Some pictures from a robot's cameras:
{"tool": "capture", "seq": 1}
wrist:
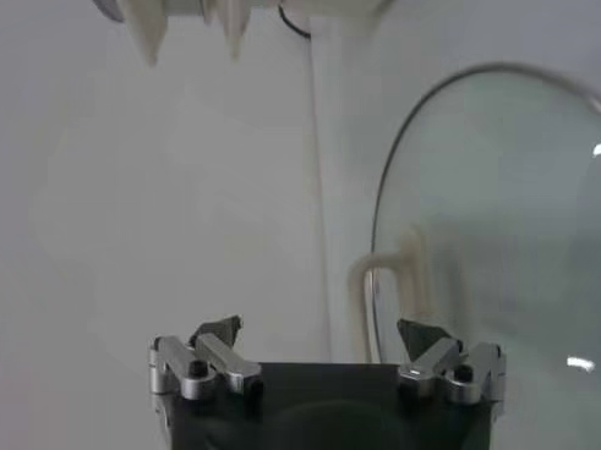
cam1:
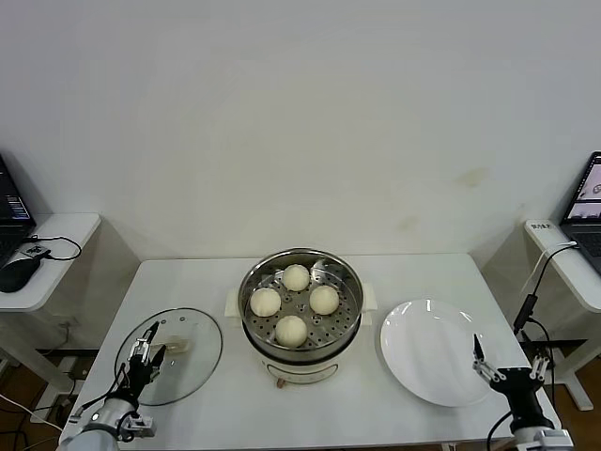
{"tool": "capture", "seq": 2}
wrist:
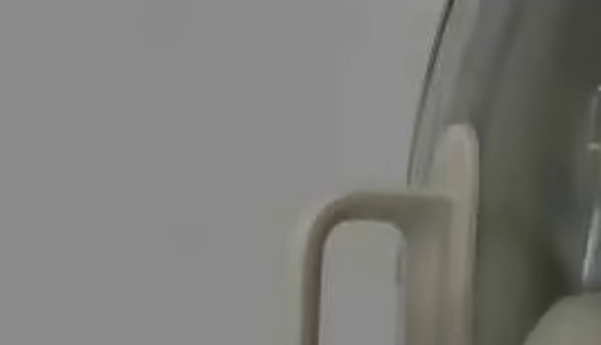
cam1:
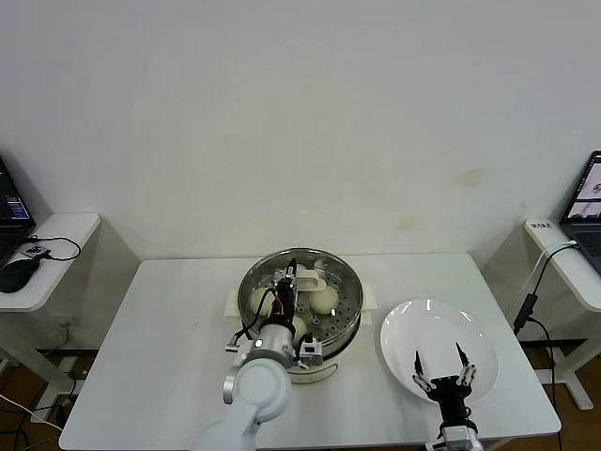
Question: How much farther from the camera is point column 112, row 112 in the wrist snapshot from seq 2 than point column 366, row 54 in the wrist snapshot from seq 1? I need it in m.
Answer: 0.134 meters

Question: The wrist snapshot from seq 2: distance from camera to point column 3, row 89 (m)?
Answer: 0.499 meters

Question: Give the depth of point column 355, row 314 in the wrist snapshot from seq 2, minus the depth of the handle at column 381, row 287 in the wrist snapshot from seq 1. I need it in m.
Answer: 0.105 meters

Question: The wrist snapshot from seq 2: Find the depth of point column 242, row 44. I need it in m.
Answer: 0.519 meters

